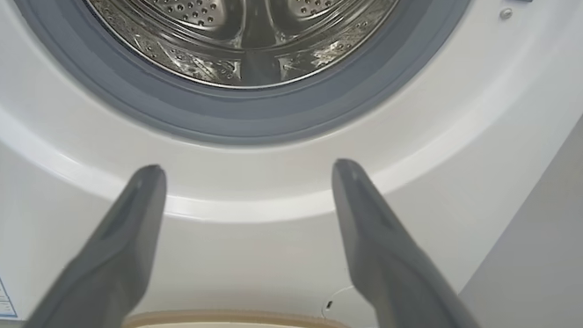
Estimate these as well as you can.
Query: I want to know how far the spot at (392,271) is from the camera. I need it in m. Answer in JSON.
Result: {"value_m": 0.076}
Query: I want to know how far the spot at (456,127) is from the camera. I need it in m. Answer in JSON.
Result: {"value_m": 0.380}
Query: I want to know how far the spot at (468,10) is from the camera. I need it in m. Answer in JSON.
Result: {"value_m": 0.321}
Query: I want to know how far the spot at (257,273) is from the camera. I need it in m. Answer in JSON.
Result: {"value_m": 0.469}
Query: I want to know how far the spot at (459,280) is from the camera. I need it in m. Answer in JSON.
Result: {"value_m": 0.514}
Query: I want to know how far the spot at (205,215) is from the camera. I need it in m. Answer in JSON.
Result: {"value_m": 0.408}
